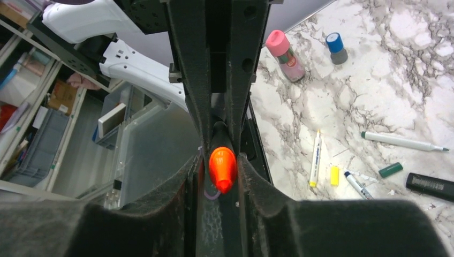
Question: Which direction, left or right, is a sideways-moving arm going if it passes over the orange cap seen at column 222, row 159 before the small green cap seen at column 386, row 171?
Answer: Right.

Question: If the arm adds an item to the left end of the row formed by the small green cap seen at column 386, row 171 and the orange cap seen at column 222, row 159, which one does it go next to, the orange cap seen at column 222, row 159 or the small green cap seen at column 386, row 171?
Answer: The orange cap.

Question: Which would a lidar pulse from the camera bounce back from sooner: the small green cap seen at column 386, row 171 or the orange cap seen at column 222, row 159?
Answer: The orange cap.

